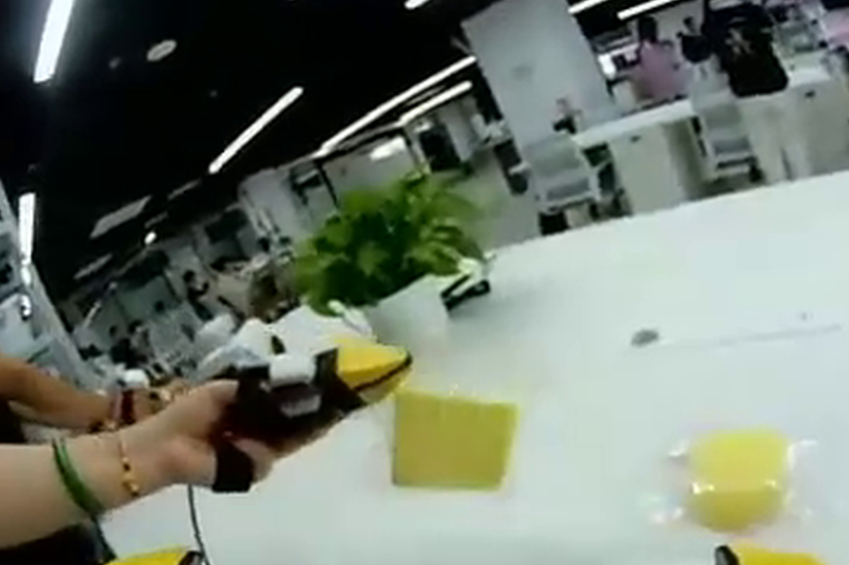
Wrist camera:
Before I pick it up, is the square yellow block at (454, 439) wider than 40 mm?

Yes

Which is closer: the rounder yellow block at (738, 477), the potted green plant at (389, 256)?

The rounder yellow block

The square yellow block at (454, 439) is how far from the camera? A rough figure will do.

341 mm

